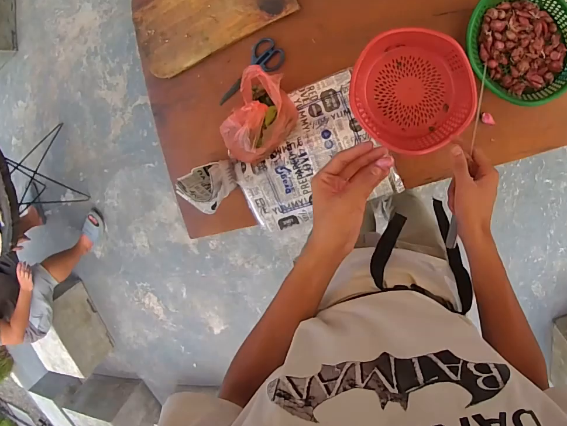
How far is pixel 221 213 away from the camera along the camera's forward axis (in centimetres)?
80.1

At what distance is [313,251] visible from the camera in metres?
0.434

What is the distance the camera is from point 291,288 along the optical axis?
44.9cm

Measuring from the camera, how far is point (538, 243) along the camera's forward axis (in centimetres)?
135.7

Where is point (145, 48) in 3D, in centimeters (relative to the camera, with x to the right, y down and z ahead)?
(-33.6, -35.3, 72.1)

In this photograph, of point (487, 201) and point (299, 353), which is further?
point (487, 201)

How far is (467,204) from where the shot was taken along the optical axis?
416mm

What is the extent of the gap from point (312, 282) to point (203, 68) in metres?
0.526

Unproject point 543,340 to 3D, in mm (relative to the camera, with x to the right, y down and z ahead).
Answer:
(1426, 811, 1583)

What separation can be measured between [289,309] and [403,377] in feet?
0.590

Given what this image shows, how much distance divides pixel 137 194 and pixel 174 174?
1064mm

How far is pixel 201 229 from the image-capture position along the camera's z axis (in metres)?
0.832

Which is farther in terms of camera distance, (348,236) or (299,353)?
(348,236)

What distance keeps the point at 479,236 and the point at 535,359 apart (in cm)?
19.3

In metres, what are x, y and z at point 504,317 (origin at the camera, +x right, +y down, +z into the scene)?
(0.272, 0.146, 0.384)

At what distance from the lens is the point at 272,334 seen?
0.445 meters

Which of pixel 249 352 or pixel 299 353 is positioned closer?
pixel 299 353

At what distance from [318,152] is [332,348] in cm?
40.7

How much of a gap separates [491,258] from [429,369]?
19.8cm

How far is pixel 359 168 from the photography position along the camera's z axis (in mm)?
442

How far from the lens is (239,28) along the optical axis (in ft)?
2.157
